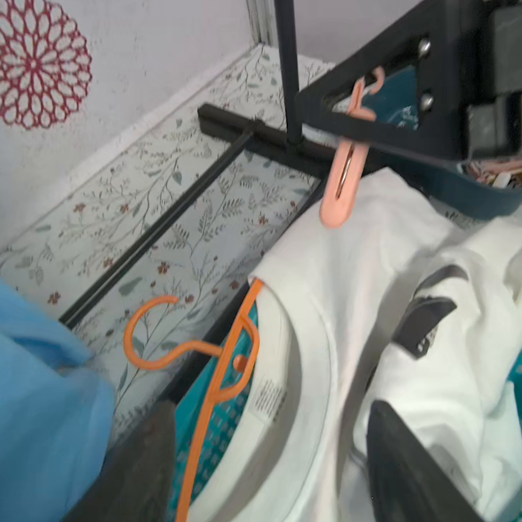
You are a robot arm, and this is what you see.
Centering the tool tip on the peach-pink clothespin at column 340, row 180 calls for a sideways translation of 3.2 cm right.
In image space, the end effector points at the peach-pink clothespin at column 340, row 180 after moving up.
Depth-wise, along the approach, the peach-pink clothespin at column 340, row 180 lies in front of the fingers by 11.6 cm.
